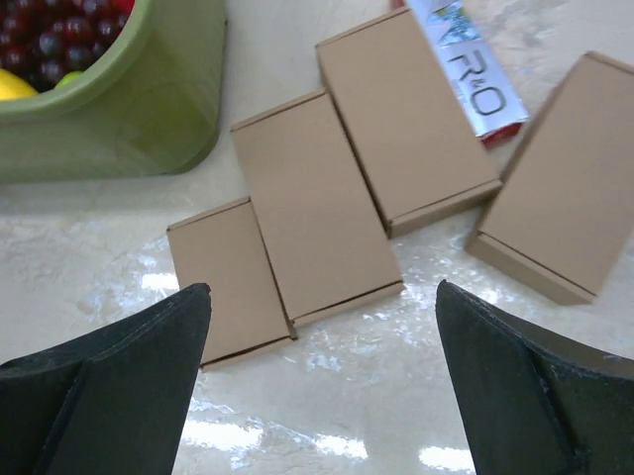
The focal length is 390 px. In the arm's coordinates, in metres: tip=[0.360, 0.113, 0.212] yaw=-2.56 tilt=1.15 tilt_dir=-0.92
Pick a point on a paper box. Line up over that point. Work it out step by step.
Paper box: pixel (333, 261)
Going straight down, the gripper lands at: (357, 324)
Offset right in the image ≈ -0.014 m
Offset up in the image ≈ 0.045 m
Image right, in the arm's axes = (cos(yaw), sin(yaw)) = (cos(-2.56), sin(-2.56)) = (-0.836, -0.549)
Image up, in the arm's axes = (-sin(yaw), cos(yaw)) = (0.549, -0.836)
Move = offset right × image right + offset up × image up = -0.014 × (-0.836, -0.549) + 0.045 × (0.549, -0.836) = (0.036, -0.030) m
New position = tip + move = (0.360, 0.113) + (0.036, -0.030) = (0.396, 0.083) m
Length of the move = √(0.036² + (-0.030)²) = 0.047 m
Already lined up (within 0.02 m)? 0.047 ≥ 0.02, so no
